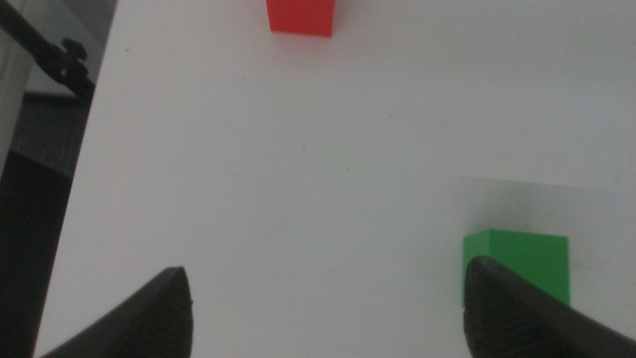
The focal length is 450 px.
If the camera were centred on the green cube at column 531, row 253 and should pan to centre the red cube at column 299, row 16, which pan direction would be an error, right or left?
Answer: right
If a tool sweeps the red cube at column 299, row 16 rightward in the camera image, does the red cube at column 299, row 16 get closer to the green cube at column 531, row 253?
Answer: yes
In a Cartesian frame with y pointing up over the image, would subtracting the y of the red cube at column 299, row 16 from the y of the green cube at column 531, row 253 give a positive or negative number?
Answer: negative
